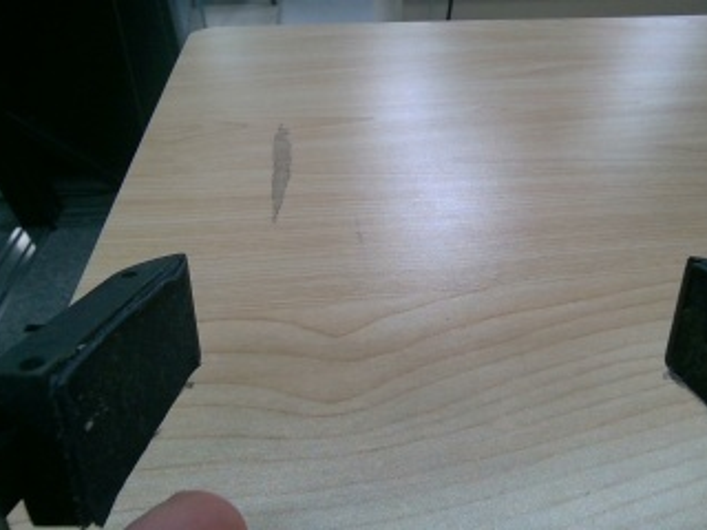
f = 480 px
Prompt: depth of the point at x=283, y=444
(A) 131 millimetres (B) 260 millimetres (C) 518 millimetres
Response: A

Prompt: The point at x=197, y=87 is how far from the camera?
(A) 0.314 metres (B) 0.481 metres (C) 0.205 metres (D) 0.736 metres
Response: A

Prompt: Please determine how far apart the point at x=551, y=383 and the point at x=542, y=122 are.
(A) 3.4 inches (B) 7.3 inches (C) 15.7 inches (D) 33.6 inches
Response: B

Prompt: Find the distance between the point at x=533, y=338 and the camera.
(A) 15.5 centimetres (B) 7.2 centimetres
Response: A

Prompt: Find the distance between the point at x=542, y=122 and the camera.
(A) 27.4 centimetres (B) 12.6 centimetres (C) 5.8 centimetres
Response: A

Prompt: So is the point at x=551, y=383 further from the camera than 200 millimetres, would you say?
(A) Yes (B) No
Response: B

